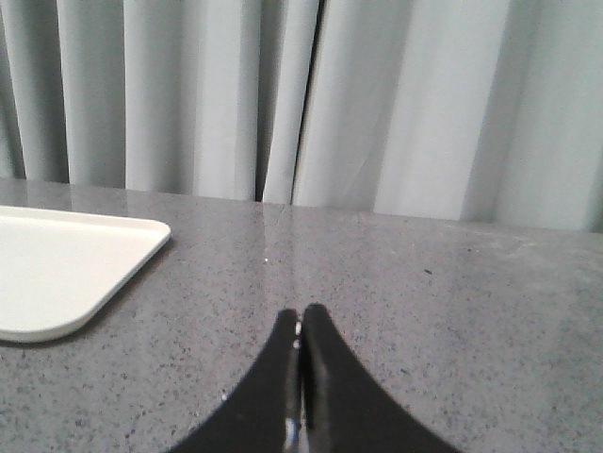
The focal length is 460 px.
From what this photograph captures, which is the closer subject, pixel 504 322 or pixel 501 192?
pixel 504 322

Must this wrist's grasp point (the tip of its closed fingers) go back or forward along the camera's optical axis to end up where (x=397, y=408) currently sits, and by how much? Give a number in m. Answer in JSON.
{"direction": "back", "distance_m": 0.045}

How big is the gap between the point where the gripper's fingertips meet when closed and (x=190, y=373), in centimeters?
19.2

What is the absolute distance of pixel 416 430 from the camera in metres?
0.064

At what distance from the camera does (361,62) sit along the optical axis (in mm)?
598

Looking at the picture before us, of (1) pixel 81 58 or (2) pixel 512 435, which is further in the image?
(1) pixel 81 58

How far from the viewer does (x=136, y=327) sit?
327 millimetres

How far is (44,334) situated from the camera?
0.297 meters

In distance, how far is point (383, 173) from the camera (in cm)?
65.3

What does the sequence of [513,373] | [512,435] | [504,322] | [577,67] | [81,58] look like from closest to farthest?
1. [512,435]
2. [513,373]
3. [504,322]
4. [577,67]
5. [81,58]

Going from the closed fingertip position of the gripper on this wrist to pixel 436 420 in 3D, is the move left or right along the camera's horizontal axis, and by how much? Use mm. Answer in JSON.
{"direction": "right", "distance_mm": 74}

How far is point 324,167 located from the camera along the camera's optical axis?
63.5 centimetres

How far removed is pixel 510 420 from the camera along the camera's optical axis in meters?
0.266

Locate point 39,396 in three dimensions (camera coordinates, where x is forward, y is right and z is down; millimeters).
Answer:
(256, -142, 99)

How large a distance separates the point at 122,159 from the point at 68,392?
1.594 ft

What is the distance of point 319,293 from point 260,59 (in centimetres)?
35.8

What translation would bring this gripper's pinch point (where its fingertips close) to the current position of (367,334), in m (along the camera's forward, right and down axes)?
(0.224, 0.048, 0.055)

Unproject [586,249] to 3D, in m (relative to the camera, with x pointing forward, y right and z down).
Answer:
(0.561, 0.345, 0.041)

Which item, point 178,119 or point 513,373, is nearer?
point 513,373

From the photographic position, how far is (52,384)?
266 millimetres

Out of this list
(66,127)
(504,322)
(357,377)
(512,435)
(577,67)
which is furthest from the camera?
(66,127)

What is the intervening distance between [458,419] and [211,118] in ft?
1.621

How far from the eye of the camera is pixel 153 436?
0.773ft

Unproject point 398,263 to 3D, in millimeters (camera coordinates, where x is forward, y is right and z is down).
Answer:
(473, 101, 49)

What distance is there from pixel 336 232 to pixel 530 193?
289 mm

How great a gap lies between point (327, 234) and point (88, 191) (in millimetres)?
339

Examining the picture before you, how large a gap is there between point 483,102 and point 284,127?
10.05 inches
